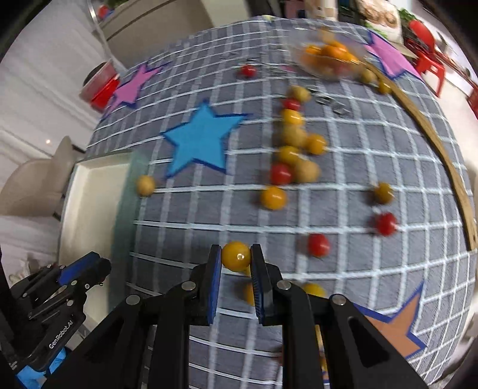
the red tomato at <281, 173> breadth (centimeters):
2.0
